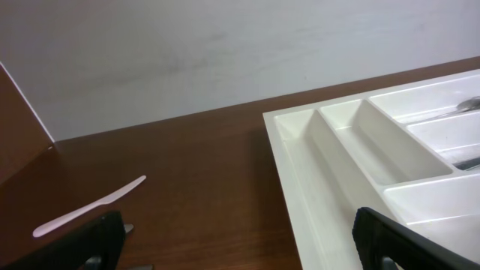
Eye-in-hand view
* **fingertips → the white plastic five-compartment cutlery tray @ 365,154:** 327 mm
